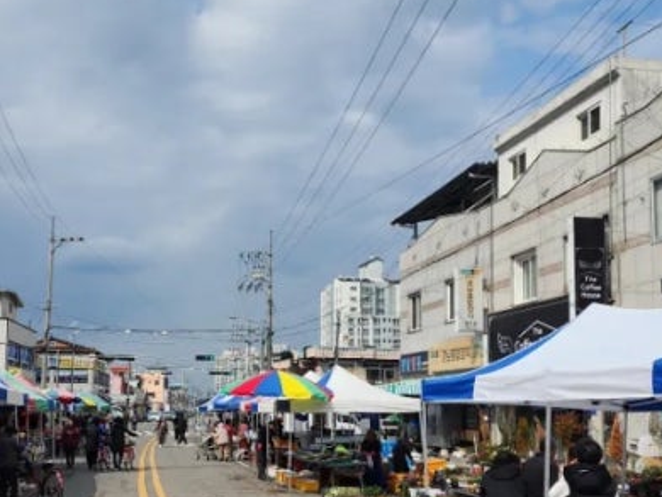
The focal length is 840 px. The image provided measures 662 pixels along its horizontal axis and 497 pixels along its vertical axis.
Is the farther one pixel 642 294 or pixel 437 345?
pixel 437 345

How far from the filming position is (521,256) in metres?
27.5

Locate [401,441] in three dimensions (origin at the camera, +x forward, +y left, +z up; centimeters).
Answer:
(2084, -173, -482)

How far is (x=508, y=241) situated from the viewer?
92.3 feet

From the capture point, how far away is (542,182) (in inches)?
1039

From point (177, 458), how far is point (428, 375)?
11.6 m

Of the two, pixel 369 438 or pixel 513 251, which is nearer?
pixel 369 438

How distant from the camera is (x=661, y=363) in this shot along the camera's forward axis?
7.13m

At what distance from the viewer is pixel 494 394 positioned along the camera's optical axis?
947 cm

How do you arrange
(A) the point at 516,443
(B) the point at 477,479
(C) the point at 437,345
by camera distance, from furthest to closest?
(C) the point at 437,345, (A) the point at 516,443, (B) the point at 477,479

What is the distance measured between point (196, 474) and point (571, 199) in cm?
1410

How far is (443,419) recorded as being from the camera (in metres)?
33.3

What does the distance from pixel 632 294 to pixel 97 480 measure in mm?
15376

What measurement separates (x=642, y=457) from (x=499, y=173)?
15.6m

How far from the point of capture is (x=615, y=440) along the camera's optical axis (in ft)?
68.8

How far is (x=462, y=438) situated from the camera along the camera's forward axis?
31.4 m

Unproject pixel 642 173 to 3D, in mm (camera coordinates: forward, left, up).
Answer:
(21395, -7338, 1706)

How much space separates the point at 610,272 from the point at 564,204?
3.44 metres

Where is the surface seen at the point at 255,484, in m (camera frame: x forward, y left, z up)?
(23.04, 2.11, -6.65)

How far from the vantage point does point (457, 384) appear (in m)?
10.6

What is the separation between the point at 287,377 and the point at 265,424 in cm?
534

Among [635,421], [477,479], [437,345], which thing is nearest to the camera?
[477,479]
